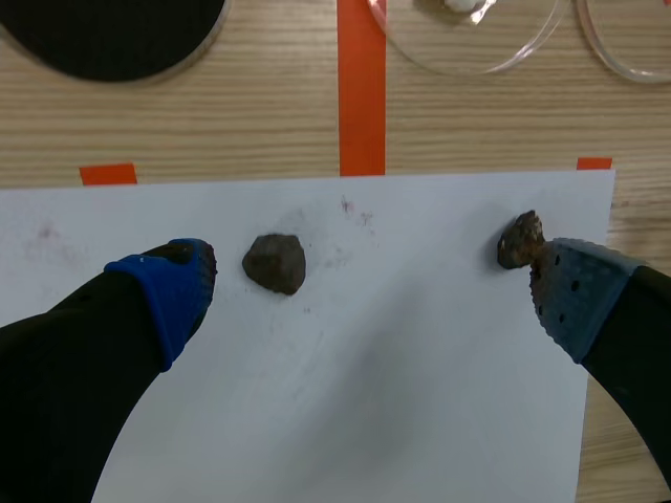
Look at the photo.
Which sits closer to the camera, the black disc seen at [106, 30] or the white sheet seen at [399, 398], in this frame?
The black disc.
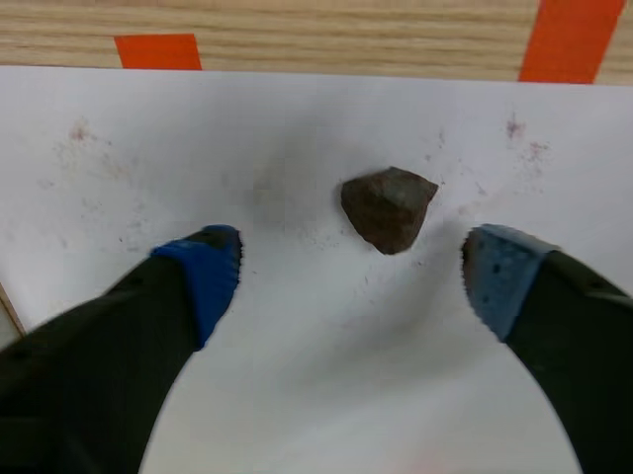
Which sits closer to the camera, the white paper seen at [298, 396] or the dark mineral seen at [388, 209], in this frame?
The dark mineral.
